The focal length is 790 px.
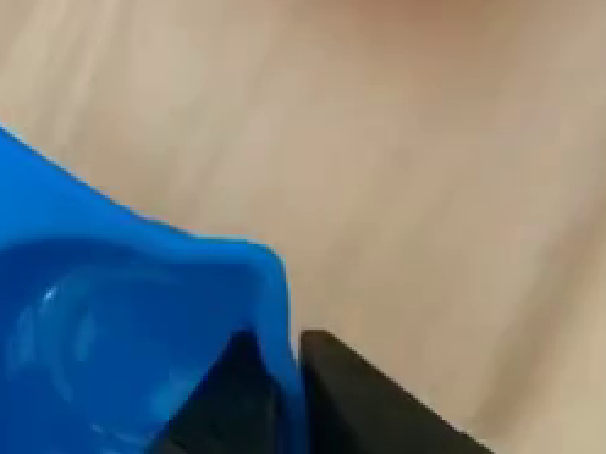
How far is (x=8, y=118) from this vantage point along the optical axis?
183 mm

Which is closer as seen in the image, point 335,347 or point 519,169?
point 335,347

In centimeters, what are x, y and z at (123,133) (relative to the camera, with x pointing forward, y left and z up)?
(18.3, 4.3, 2.2)

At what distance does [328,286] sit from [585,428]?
6.6 centimetres

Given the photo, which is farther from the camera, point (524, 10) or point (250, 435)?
point (524, 10)

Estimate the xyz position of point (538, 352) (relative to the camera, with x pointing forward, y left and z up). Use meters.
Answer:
(0.185, -0.053, -0.029)

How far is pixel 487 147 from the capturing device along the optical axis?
0.605ft

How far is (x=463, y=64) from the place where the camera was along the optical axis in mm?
184

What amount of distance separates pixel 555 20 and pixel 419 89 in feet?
0.11

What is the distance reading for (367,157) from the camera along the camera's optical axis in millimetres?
184

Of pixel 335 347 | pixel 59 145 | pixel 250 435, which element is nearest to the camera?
pixel 250 435

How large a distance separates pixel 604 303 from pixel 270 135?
8.4 centimetres

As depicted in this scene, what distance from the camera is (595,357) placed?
0.18m

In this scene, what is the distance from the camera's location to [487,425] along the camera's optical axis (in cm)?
18.5

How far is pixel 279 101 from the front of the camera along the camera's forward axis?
0.18 meters

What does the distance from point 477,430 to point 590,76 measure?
0.08 metres

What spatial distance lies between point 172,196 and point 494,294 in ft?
0.25

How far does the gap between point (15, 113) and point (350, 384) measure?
0.420 ft

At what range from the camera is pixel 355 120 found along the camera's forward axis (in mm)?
184

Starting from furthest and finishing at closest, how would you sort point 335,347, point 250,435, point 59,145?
point 59,145 > point 335,347 > point 250,435

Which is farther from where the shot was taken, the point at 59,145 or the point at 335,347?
the point at 59,145

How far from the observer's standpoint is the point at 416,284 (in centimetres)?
18.5

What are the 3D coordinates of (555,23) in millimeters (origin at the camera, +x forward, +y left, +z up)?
(184, -55, 45)
